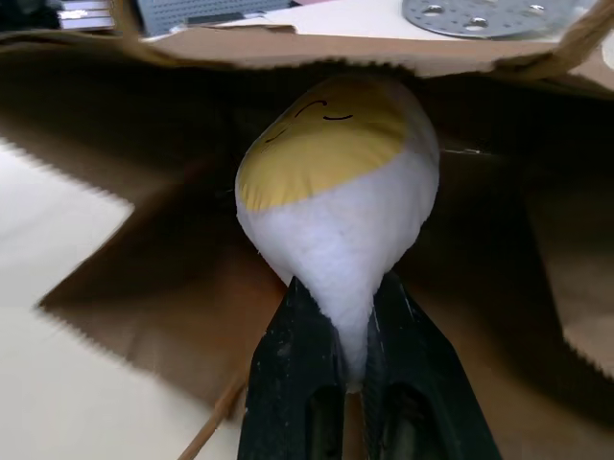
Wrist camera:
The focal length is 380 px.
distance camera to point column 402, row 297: 7.0 cm.
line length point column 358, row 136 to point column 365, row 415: 5.4 cm.
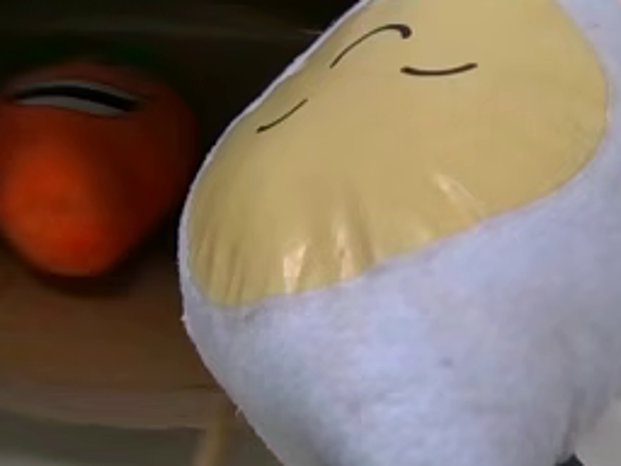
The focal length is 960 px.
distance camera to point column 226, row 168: 10.5 cm.
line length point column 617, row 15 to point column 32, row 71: 19.3 cm.
